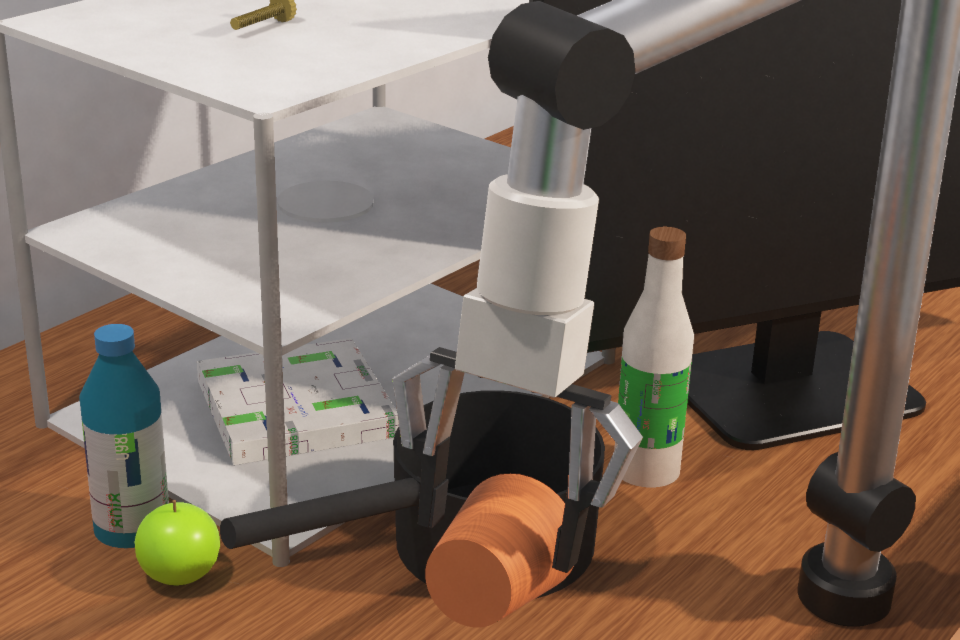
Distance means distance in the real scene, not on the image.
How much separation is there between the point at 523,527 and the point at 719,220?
533 millimetres

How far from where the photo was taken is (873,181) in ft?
4.689

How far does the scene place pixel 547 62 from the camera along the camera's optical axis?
81.3 centimetres

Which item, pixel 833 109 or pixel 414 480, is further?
pixel 833 109

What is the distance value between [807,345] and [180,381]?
0.609 metres

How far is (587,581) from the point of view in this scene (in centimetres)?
123.3

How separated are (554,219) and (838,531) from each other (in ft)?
1.502

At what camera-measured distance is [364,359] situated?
148.5cm

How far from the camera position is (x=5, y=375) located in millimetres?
1499

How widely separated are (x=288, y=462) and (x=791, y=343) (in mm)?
500

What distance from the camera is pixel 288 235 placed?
4.401 ft

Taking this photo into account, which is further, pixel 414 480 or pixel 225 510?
pixel 225 510

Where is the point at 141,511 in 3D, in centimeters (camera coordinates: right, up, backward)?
(-27.3, -15.5, -124.4)

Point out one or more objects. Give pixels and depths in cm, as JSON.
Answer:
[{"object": "bolt", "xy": [274, 10], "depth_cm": 124.8}]

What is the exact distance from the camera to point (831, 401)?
147.8 centimetres

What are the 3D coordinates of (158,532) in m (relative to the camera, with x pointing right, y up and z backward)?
(-0.247, -0.163, -1.184)

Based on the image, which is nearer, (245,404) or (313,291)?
(313,291)

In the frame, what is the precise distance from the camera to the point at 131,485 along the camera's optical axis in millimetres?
1229
